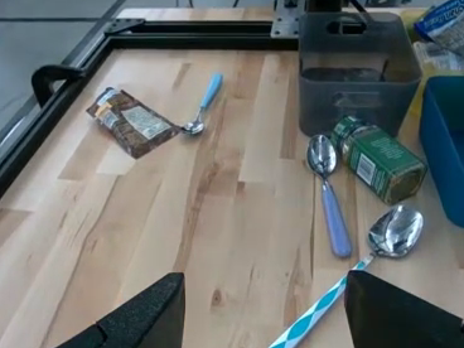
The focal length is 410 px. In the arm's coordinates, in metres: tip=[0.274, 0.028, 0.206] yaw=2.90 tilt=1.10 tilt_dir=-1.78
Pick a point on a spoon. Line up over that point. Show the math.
Spoon: at (394, 236)
Spot straight below the gripper: below the picture
Gap right in the picture ≈ 0.127 m
Gap up in the picture ≈ 0.185 m
Picture right, in the arm's axes = (cos(yaw), sin(yaw)) = (cos(2.90), sin(2.90)) = (-0.971, 0.239)
Picture up, in the arm's axes = (-sin(yaw), cos(yaw)) = (-0.239, -0.971)
Move = gap right × picture right + gap up × picture up = 0.127 × (-0.971, 0.239) + 0.185 × (-0.239, -0.971) = (-0.168, -0.149) m
Target = tip + move = (0.274, 0.028) + (-0.168, -0.149) = (0.106, -0.121) m
Distance to move = √((-0.168)² + (-0.149)²) = 0.225 m
Lined up before moving (within 0.02 m)? 0.225 ≥ 0.02, so no
